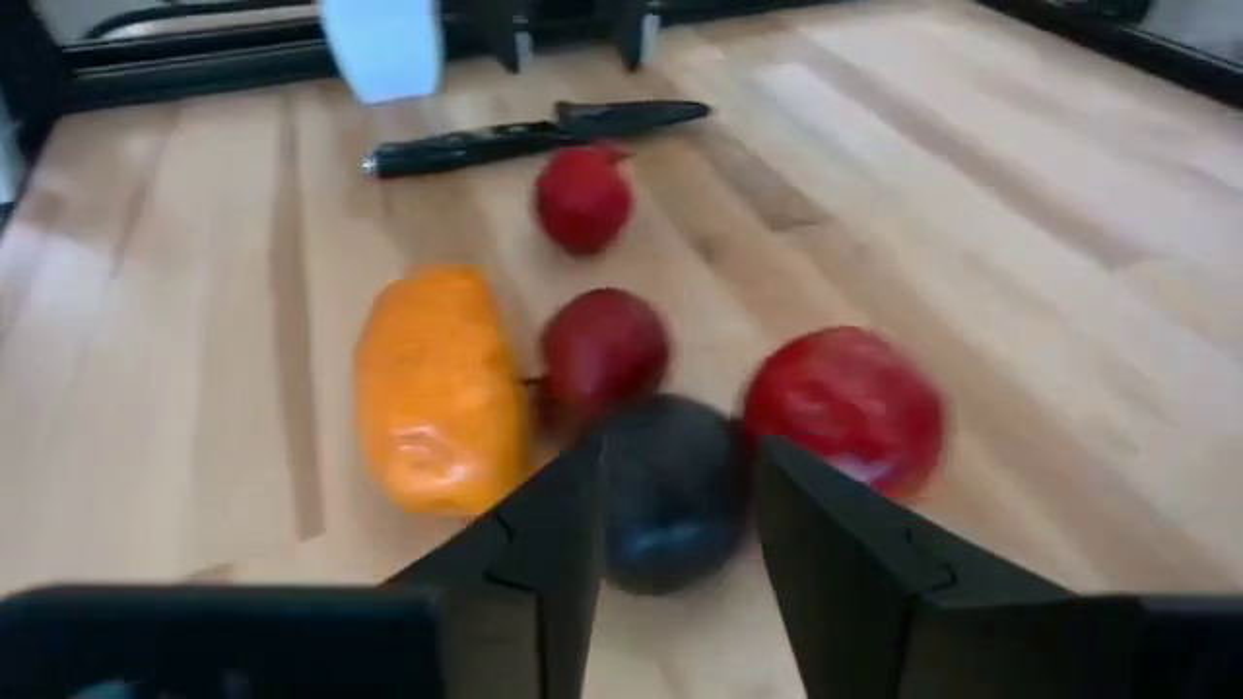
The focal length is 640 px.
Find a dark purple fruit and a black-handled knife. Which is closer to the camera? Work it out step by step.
Dark purple fruit: pixel (669, 484), depth ≈ 16.6 cm
Black-handled knife: pixel (525, 133), depth ≈ 36.7 cm
Compare the depths: 16.6 < 36.7
Closer: dark purple fruit
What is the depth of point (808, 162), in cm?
36.8
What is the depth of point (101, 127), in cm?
40.2
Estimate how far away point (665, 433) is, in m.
0.172
